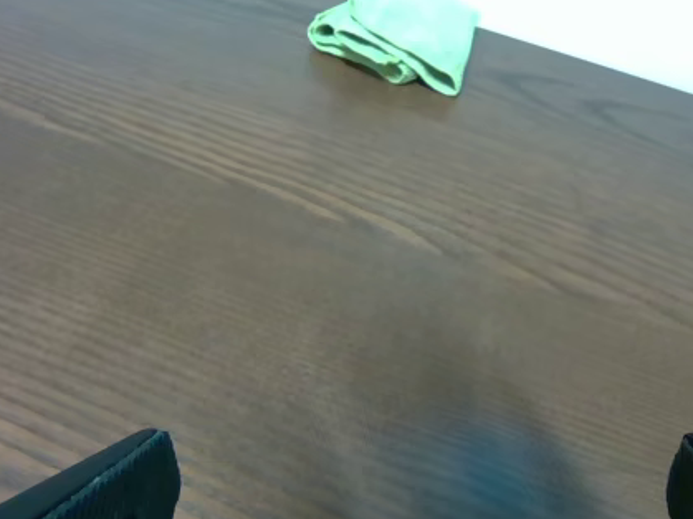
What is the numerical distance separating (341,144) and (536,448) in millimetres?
240

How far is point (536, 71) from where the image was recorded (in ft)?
1.66

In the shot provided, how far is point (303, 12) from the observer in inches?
20.66

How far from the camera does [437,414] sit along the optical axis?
244 mm

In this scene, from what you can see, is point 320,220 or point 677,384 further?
point 320,220

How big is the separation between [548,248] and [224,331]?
0.20 metres

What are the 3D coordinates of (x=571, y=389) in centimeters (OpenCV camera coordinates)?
(11.4, 6.6, 25.9)

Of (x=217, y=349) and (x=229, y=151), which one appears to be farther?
(x=229, y=151)

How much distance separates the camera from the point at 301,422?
237mm

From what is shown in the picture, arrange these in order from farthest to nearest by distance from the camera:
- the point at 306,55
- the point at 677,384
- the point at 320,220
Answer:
the point at 306,55 > the point at 320,220 > the point at 677,384

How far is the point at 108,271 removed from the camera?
28.6 cm

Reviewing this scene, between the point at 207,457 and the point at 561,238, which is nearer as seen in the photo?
the point at 207,457

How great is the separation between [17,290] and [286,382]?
0.14 meters

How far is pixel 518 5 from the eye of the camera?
1.776 ft

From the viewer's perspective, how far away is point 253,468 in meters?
0.22

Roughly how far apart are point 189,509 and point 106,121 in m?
0.26

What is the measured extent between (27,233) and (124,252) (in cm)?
5.0

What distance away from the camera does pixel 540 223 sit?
0.35m

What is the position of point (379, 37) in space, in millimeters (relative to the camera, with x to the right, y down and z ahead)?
(28, -177, 430)

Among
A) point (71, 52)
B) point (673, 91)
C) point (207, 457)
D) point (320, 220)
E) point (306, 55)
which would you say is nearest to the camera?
point (207, 457)

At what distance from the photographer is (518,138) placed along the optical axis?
41.8cm

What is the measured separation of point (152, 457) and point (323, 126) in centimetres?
33.1

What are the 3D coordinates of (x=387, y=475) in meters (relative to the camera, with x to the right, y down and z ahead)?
(0.018, 0.091, 0.223)
